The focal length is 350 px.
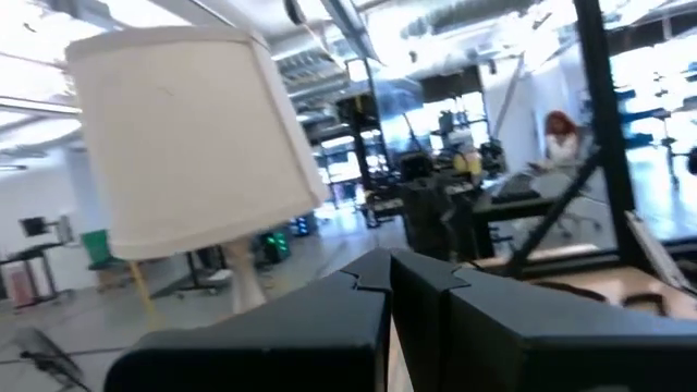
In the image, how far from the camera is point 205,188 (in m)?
0.324

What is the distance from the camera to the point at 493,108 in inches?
183.00

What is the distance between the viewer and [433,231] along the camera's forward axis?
74.1 centimetres

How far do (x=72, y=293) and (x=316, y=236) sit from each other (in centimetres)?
380.5

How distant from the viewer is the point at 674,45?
11.899ft

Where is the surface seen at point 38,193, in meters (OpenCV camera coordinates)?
(-4.400, -0.088, 4.909)

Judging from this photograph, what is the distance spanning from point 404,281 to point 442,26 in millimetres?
5046

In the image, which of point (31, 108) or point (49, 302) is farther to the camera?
point (49, 302)

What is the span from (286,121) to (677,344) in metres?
0.362

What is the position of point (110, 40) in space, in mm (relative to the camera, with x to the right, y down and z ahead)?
(-208, -137, 302)

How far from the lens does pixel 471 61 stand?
4631 mm

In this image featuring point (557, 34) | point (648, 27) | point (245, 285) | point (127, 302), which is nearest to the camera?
point (245, 285)

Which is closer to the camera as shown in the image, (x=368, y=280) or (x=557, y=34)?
(x=368, y=280)

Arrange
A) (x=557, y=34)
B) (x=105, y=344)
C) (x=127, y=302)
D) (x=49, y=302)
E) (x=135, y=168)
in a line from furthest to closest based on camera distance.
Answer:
1. (x=49, y=302)
2. (x=127, y=302)
3. (x=557, y=34)
4. (x=105, y=344)
5. (x=135, y=168)

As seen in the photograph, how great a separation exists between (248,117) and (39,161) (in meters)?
6.296

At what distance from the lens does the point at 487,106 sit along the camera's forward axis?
184.04 inches

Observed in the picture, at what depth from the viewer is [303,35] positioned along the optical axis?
422.3 cm

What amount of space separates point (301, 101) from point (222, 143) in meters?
5.145

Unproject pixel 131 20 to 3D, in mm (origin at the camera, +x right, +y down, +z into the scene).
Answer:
(-1975, -1611, 3131)

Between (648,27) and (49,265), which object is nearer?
(648,27)

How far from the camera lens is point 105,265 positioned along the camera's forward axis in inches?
207.29

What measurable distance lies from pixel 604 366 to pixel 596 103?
0.762 m

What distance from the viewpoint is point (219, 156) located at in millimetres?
329
